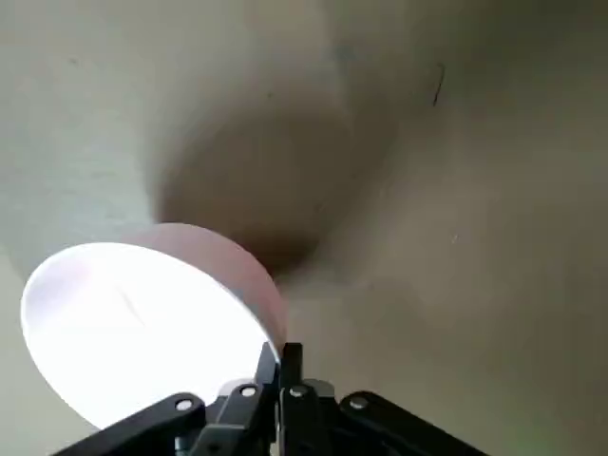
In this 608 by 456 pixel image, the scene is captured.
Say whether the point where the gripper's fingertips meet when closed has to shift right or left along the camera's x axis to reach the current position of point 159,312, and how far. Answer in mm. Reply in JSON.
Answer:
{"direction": "left", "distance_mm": 67}

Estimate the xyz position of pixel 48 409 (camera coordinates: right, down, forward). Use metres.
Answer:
(-0.196, 0.138, 0.280)

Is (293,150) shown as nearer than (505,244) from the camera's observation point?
Yes

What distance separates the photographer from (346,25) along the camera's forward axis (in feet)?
0.565

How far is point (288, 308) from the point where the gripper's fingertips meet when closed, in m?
0.088

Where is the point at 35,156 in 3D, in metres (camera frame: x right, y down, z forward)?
(-0.144, -0.039, 0.194)

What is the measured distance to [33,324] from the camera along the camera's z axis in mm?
149

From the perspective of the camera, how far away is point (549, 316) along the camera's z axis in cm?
25.6

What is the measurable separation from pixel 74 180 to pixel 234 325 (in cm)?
11.9

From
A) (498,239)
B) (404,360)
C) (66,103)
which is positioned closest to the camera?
(66,103)

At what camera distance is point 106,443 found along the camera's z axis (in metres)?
0.087

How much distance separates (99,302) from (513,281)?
0.245 m

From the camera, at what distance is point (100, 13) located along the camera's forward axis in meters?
0.166

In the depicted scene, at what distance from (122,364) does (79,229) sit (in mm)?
84

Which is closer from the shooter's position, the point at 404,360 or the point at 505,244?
the point at 505,244

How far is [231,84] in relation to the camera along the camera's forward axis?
0.182m

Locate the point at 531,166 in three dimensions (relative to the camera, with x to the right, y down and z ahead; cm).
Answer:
(12.8, -3.6, 20.7)

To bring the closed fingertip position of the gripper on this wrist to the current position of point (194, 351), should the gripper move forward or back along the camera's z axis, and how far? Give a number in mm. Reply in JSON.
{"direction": "forward", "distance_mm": 44}

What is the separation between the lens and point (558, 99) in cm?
19.0

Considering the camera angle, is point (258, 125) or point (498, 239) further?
point (498, 239)

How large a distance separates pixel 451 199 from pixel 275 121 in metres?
0.110

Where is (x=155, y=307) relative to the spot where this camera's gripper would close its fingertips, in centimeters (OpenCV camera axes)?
(-6.9, -1.5, 3.3)

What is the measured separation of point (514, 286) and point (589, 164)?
0.086 m

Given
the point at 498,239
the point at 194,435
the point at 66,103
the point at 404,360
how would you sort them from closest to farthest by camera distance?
the point at 194,435
the point at 66,103
the point at 498,239
the point at 404,360

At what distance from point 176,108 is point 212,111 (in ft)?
0.060

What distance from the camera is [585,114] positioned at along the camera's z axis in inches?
7.66

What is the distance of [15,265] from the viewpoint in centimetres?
22.3
